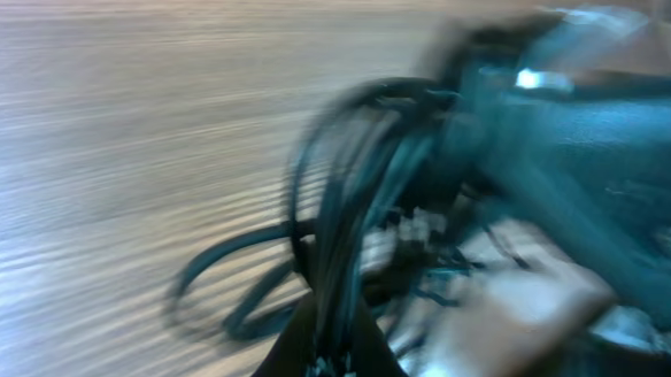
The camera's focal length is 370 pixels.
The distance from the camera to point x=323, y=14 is 303 millimeters.
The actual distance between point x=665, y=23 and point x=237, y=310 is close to 812 millimeters.
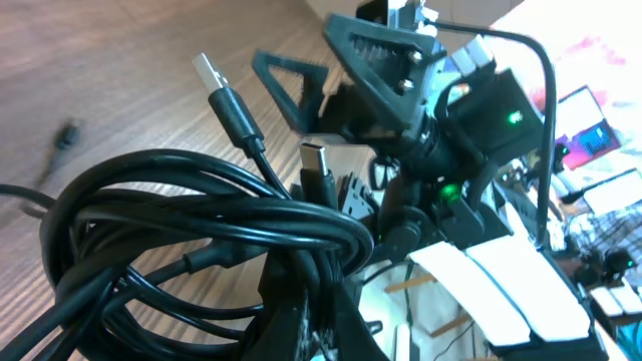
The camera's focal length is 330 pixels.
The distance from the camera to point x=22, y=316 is 212 millimeters.
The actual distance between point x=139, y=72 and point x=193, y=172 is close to 328 millimeters.
